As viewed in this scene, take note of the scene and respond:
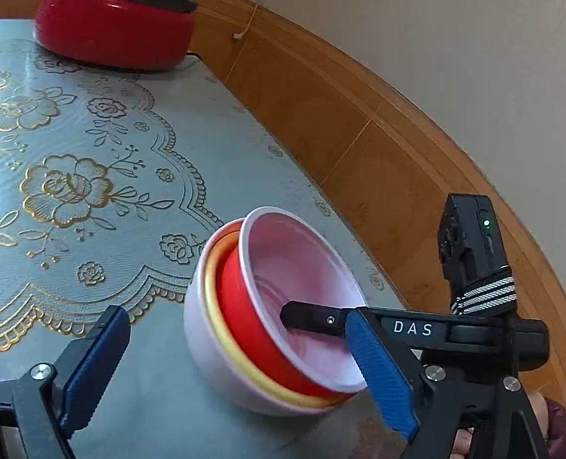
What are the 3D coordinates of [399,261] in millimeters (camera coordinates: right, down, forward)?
(448, 121, 1092)

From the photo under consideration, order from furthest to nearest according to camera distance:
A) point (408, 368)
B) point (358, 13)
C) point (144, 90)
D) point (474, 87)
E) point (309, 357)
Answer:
1. point (358, 13)
2. point (474, 87)
3. point (144, 90)
4. point (309, 357)
5. point (408, 368)

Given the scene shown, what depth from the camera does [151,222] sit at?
9.86 inches

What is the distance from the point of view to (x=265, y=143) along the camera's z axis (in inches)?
19.20

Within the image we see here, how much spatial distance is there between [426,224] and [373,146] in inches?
14.12

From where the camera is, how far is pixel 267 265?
207 millimetres

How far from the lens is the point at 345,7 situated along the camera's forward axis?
41.29 inches

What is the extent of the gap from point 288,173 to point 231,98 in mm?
238

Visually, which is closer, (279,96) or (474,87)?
(474,87)

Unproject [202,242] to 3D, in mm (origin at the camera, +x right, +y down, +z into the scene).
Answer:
(-73, 12, 269)

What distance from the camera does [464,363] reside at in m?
0.152

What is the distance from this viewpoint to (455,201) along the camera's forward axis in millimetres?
173

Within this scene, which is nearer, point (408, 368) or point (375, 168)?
point (408, 368)

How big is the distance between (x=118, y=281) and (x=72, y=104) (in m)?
0.264

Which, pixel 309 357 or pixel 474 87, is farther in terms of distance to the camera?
pixel 474 87

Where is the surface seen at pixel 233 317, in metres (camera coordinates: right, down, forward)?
(-0.021, 0.039, 0.127)

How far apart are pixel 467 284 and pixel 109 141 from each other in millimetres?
358

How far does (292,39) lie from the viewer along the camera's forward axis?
1.264 m

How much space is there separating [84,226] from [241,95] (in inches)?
60.94

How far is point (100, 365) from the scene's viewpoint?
7.9 cm

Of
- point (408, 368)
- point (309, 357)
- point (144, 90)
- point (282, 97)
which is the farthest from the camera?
point (282, 97)

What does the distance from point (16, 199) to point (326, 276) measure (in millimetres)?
258

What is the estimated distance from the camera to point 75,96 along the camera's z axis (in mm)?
304
